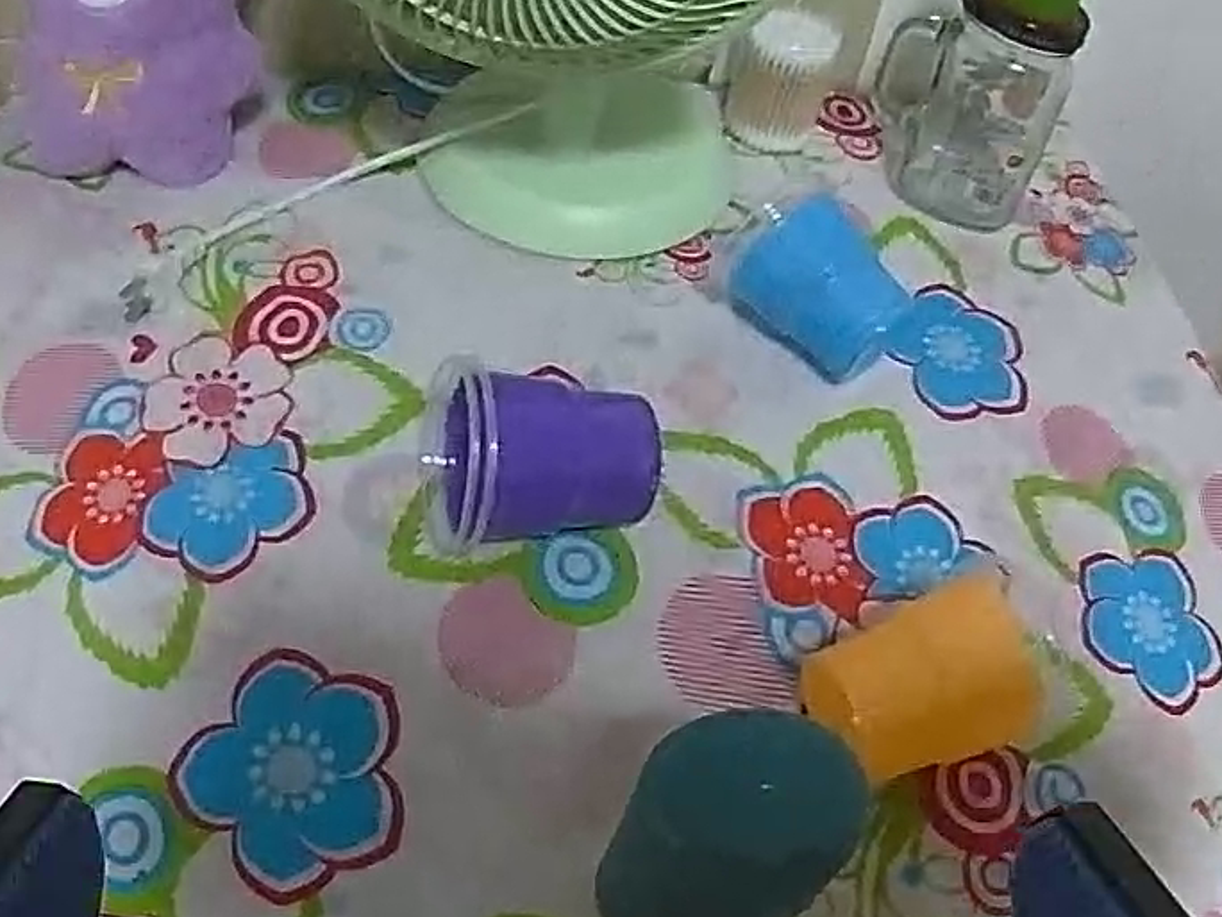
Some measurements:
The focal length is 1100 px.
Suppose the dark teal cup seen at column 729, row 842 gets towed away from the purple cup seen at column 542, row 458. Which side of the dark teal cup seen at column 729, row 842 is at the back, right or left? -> Left.
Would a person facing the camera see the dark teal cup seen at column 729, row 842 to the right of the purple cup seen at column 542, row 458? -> No.
